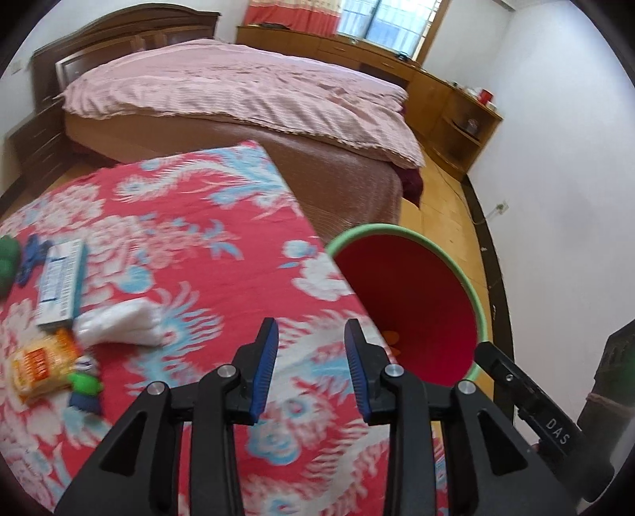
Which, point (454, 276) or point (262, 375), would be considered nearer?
point (262, 375)

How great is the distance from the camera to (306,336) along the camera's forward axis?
0.610ft

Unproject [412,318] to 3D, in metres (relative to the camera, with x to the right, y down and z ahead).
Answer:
(0.181, 0.103, 0.418)

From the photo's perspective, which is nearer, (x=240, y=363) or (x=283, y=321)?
(x=240, y=363)

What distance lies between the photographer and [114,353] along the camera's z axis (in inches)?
5.15

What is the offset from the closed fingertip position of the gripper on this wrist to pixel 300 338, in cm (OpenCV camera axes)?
(-1.1, 2.4, 5.4)

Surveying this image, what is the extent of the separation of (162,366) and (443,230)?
1.535 m

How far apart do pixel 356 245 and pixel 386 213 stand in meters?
0.426

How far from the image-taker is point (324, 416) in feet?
0.494

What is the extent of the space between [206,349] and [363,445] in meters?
0.137

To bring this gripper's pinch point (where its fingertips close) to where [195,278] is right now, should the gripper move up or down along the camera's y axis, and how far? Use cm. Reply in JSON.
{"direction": "up", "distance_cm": 2.1}

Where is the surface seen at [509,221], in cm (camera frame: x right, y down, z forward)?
(120.6, -25.5, 113.6)

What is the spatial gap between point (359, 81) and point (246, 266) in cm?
155.7

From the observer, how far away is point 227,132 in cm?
61.4

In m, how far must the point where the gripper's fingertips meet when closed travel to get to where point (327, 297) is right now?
0.083

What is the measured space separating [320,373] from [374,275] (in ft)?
0.771

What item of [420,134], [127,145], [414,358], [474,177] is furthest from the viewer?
[420,134]

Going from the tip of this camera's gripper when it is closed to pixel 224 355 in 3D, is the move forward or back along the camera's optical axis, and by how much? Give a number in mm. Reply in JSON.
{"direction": "forward", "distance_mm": 30}

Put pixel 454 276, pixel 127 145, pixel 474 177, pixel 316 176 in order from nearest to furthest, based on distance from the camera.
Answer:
pixel 454 276 → pixel 316 176 → pixel 127 145 → pixel 474 177

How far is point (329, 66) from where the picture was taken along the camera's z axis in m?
1.441

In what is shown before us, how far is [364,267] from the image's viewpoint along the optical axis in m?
0.361

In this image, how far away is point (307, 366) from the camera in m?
0.171

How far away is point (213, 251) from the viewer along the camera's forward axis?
0.695 ft

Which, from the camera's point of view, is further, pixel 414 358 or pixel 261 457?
pixel 414 358

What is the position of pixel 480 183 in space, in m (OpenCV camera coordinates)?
(1.371, -0.651, 1.596)

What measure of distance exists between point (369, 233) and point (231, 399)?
28.2 centimetres

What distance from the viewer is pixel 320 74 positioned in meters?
1.111
